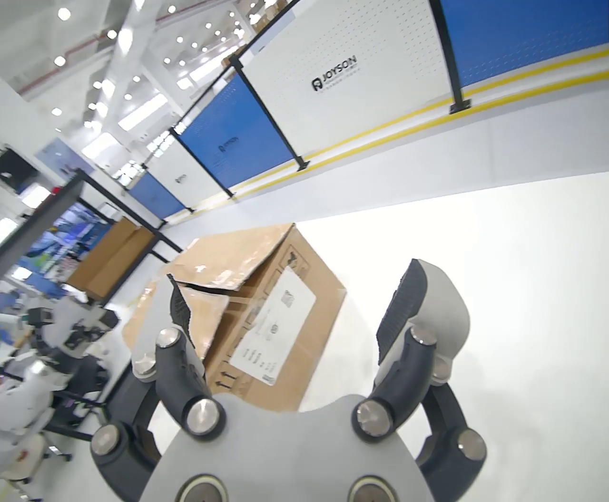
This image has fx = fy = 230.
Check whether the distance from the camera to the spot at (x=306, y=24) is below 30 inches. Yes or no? No.
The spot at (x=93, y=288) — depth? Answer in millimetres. 745 millimetres.
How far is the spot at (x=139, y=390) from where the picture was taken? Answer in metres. 0.075 metres.
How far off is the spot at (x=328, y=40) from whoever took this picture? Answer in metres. 1.655 metres.
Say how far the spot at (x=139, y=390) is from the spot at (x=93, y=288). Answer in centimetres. 93.3 centimetres.
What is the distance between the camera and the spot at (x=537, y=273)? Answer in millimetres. 249 millimetres.
